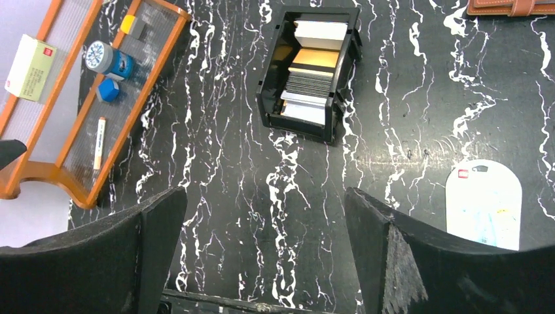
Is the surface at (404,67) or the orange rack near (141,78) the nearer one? the surface at (404,67)
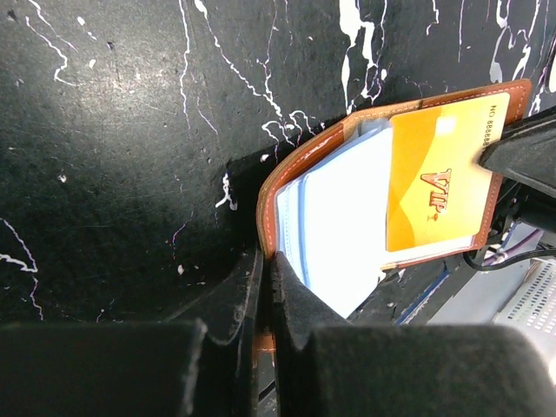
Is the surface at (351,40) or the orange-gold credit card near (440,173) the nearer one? the surface at (351,40)
